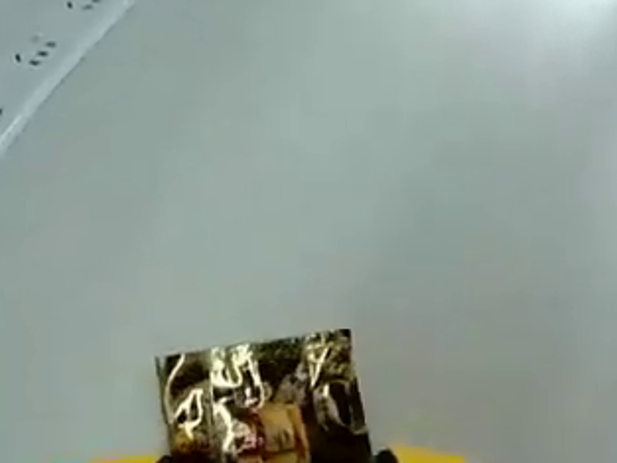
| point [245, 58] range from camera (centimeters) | 16.7 |
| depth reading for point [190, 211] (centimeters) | 14.1 |
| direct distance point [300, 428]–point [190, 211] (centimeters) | 8.1 |
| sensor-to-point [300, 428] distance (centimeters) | 11.1 |
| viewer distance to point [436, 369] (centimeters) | 13.1 |
